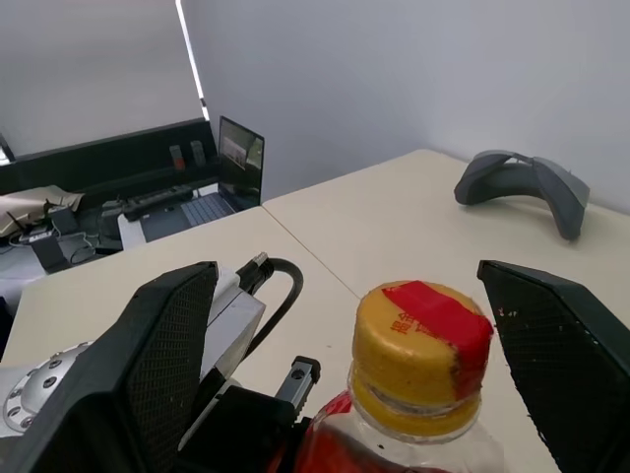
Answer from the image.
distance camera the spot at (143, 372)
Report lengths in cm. Approximately 6.2 cm.
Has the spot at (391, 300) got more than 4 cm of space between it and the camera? yes
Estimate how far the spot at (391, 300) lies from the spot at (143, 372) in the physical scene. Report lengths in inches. 2.0 in
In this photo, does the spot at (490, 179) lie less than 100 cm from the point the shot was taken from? yes
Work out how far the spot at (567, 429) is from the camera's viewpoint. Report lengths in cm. 6.9 cm.
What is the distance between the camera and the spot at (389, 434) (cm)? The camera is 8.7 cm from the spot at (389, 434).
